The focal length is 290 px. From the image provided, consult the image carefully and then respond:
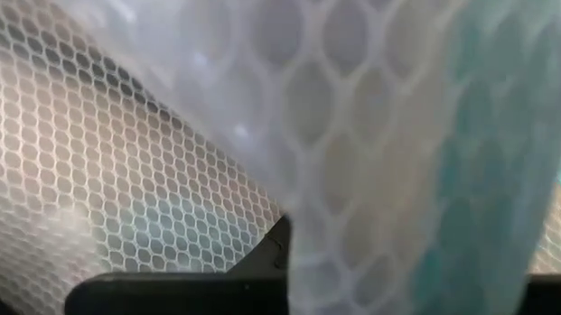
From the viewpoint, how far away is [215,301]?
1.37 inches

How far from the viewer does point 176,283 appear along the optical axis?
3.4 cm

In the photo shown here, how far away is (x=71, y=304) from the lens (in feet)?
0.115

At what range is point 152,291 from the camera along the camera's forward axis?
0.035 metres

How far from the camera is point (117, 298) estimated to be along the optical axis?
0.114ft

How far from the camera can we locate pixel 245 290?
0.034 meters
